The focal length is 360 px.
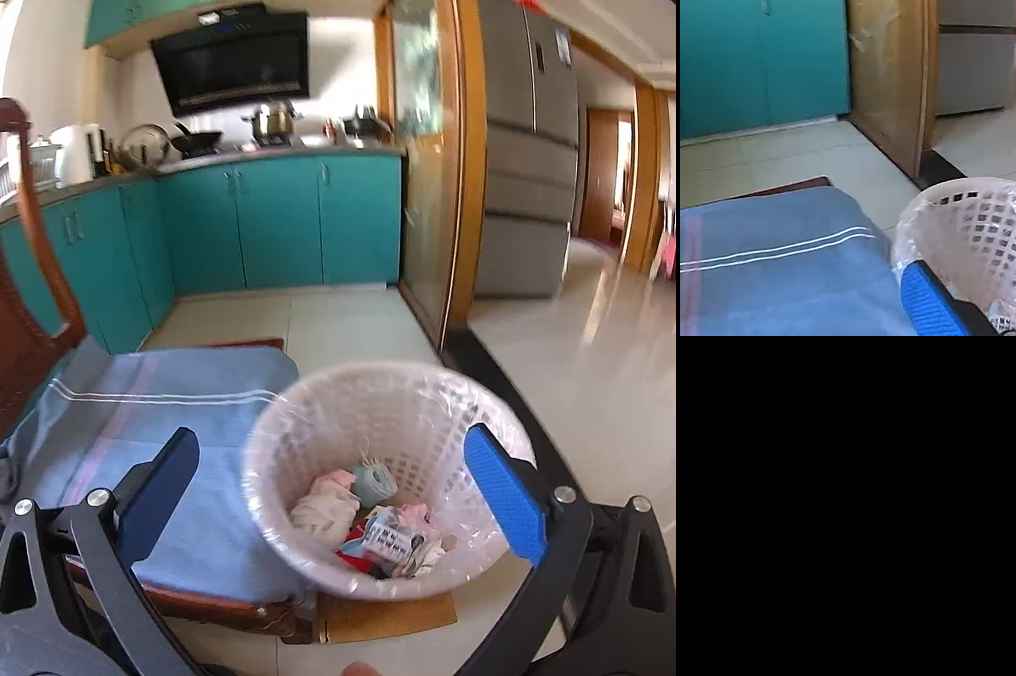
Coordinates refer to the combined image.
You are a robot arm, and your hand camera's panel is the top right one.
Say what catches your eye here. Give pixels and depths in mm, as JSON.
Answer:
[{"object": "blue seat cushion", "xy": [742, 315], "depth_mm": 347}]

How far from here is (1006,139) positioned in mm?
1778

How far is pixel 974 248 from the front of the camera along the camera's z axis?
0.52 m

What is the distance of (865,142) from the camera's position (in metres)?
1.71

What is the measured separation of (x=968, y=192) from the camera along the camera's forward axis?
1.606ft

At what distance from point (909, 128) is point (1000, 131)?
30.57 inches

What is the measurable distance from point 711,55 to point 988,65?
1463mm

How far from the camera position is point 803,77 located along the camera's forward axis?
169.1 centimetres

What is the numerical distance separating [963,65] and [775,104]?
1.01 metres

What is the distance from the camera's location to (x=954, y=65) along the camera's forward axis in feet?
5.89

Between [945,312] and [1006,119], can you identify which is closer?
[945,312]

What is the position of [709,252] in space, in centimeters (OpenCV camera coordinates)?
(-17.2, 10.9, 42.5)

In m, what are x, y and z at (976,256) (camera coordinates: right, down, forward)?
(0.205, 0.133, 0.528)

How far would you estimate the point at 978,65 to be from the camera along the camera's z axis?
73.13 inches

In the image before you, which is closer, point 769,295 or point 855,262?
point 769,295

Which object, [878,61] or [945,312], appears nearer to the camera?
[945,312]

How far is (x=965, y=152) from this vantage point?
1635mm

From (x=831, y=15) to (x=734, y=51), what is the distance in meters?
0.49
